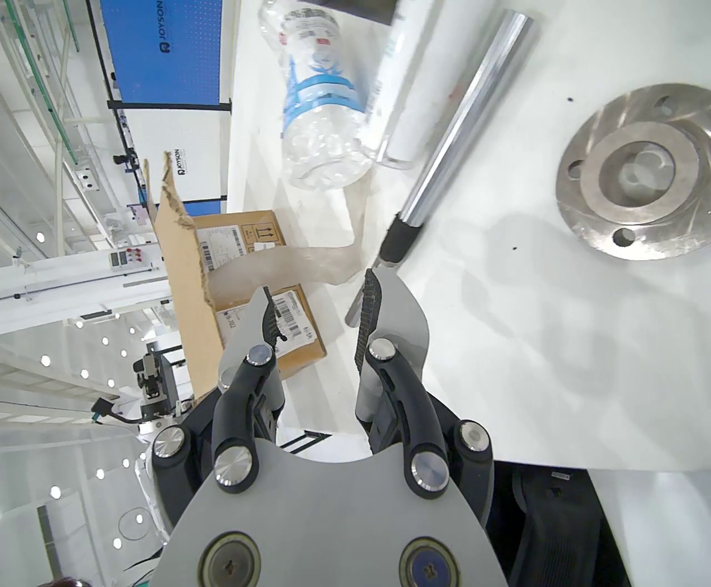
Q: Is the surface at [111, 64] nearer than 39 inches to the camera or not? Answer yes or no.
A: No.
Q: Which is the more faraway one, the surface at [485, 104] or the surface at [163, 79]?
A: The surface at [163, 79].
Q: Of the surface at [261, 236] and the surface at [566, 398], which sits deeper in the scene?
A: The surface at [261, 236].
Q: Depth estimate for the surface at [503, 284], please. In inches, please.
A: 5.2 inches.
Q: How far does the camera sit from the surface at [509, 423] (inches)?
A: 5.7 inches.
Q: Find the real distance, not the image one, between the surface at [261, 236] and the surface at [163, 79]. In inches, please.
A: 120.2 inches.
